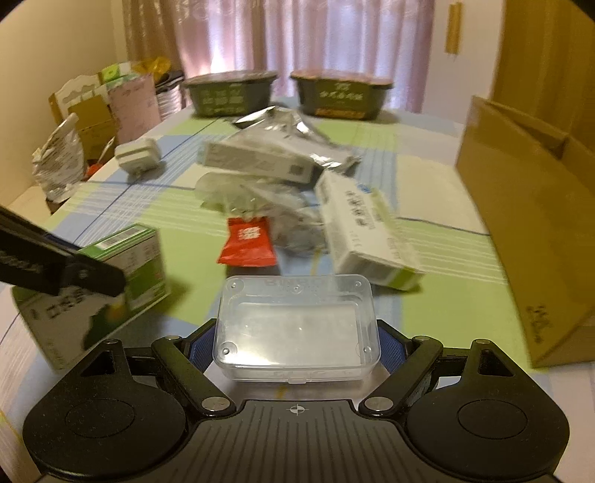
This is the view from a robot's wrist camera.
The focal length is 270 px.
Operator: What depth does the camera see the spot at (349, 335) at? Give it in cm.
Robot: 12.4 cm.
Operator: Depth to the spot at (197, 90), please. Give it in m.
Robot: 0.468 m.
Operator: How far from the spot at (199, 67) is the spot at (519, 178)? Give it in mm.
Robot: roughly 1673 mm
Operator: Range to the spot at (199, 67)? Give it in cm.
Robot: Roughly 126.8 cm.
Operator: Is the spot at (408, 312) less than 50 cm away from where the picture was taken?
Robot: Yes.
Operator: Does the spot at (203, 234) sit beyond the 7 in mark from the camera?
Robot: Yes.
